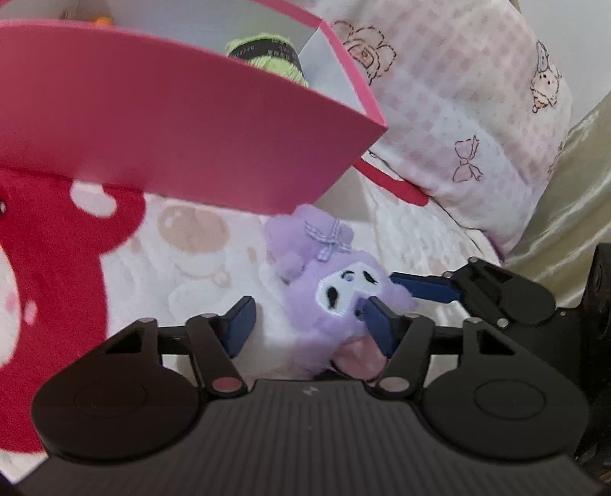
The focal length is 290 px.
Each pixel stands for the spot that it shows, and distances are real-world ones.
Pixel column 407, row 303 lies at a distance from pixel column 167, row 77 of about 21.0 cm.
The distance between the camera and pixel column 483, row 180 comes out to 36.5 cm.
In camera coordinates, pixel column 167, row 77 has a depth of 10.2 cm.
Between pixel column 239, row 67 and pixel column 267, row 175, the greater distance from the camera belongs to pixel column 267, row 175.
